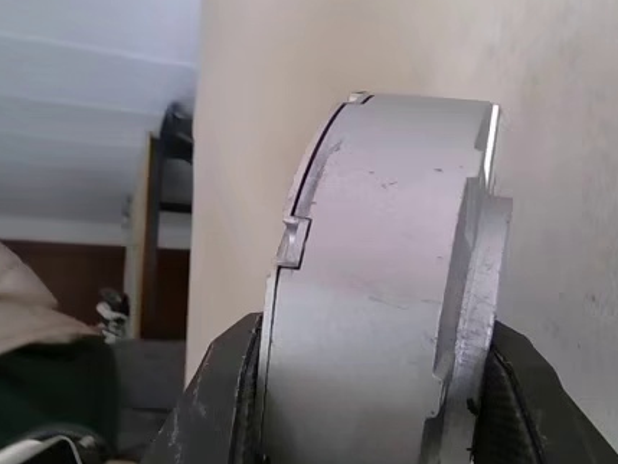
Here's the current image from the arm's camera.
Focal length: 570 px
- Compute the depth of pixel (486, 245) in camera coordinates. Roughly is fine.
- approx. 8 centimeters
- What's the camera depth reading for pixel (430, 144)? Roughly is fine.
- approx. 9 centimeters
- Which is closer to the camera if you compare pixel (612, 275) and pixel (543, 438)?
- pixel (543, 438)
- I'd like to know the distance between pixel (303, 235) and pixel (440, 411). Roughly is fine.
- approx. 3 centimeters
